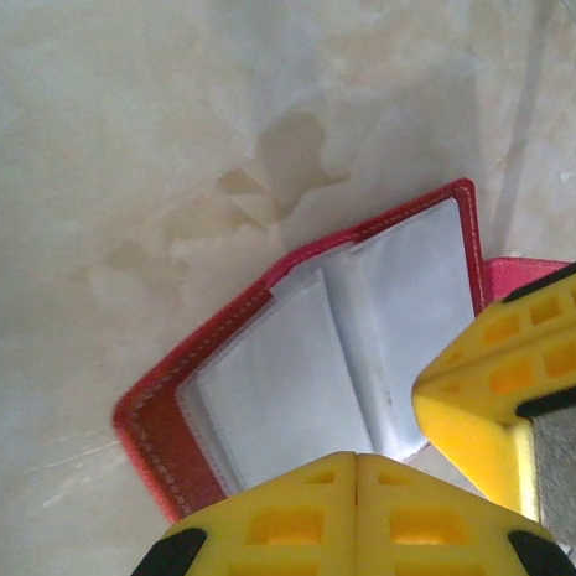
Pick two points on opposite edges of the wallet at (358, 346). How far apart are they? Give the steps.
Real size ≈ 15.5 cm
Opposite edges: (163, 512), (479, 245)
Size in the image = √((479 - 163)² + (512 - 245)²) = 414 px
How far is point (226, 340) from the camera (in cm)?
14.6
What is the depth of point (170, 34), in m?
0.122
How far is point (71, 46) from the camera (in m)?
0.110
